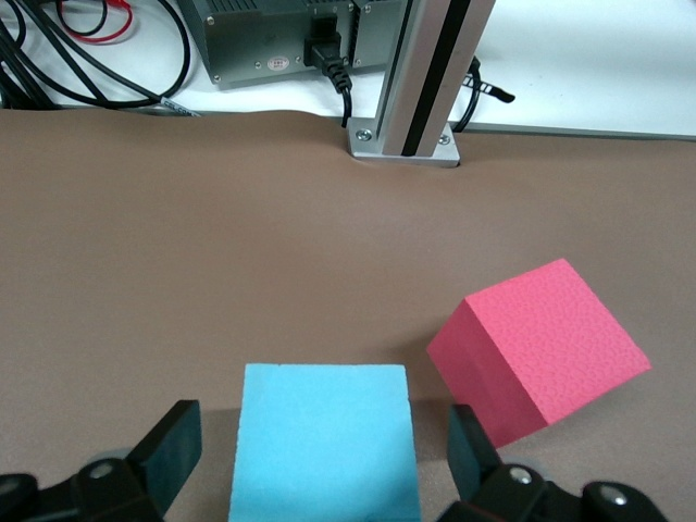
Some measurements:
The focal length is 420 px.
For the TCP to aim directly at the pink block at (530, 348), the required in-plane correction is 8.4 cm to the right and 2.7 cm up.
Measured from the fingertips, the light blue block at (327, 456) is 2.3 cm away.
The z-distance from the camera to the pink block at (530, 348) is 17.4 cm.
